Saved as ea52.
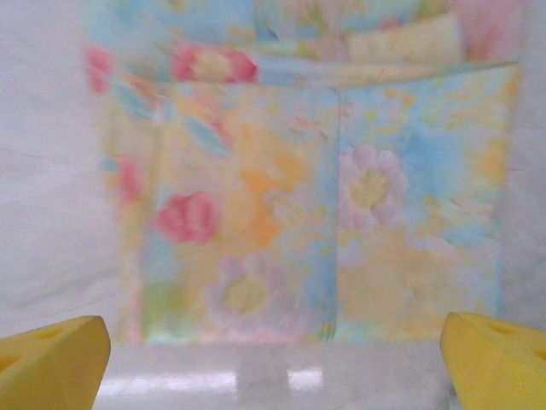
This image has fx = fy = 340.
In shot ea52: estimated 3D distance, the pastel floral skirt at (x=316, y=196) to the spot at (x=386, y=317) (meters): 0.08
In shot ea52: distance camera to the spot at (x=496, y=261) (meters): 0.21
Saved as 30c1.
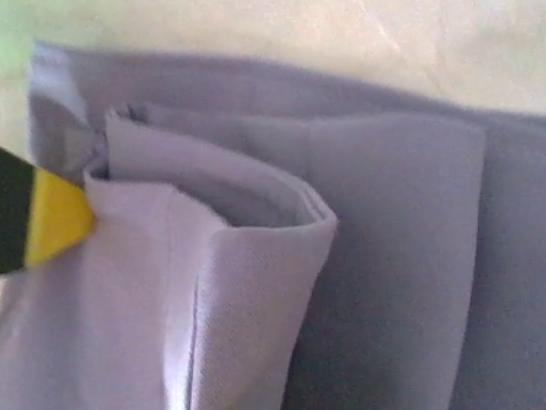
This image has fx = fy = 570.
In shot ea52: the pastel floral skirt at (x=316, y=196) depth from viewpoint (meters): 0.20
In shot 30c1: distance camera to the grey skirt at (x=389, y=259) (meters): 0.17
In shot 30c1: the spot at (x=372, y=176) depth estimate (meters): 0.17
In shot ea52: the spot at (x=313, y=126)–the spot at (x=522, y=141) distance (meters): 0.14
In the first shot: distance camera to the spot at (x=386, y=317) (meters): 0.20
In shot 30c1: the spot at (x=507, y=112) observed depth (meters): 0.16
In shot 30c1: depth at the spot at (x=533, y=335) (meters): 0.15
